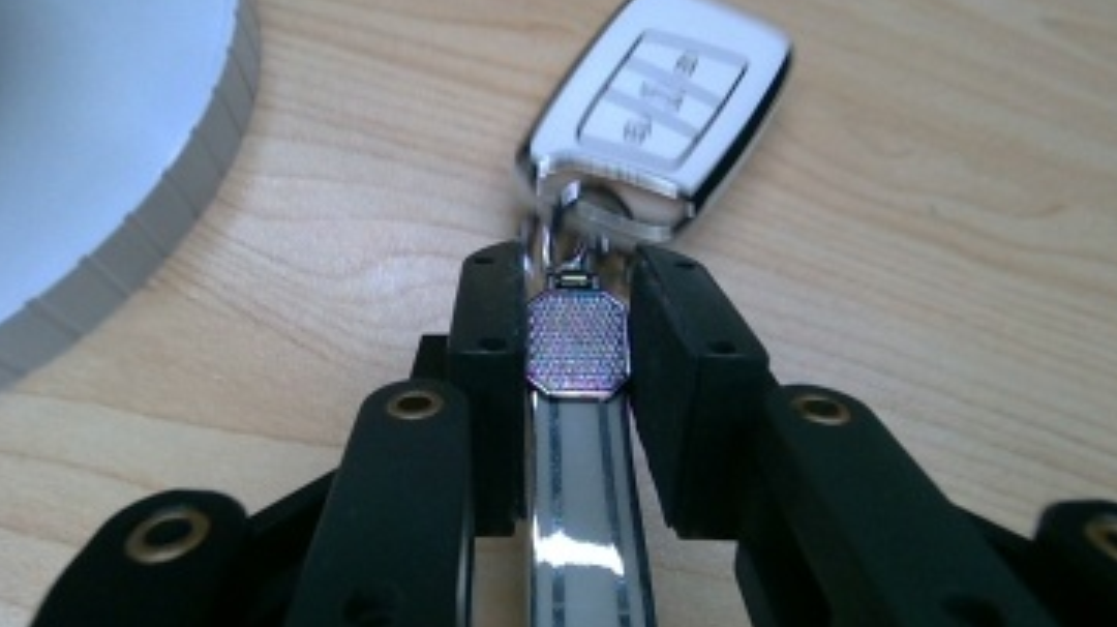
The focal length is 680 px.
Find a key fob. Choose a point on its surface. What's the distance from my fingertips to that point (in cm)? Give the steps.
Where the fingertips would meet: pixel (576, 318), depth ≈ 11.2 cm
Key fob: pixel (650, 125), depth ≈ 12.8 cm
Forward = object depth − fingertip depth = 12.8 − 11.2 = 1.6 cm
Right of the fingertips ≈ 1.5 cm
Down from the fingertips ≈ -3.6 cm
Distance = √(forward² + right² + down²) = √(1.6² + 1.5² + (-3.6)²) = 4.2 cm
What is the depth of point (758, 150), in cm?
15.3
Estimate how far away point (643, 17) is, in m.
0.143
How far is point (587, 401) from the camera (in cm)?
9.2
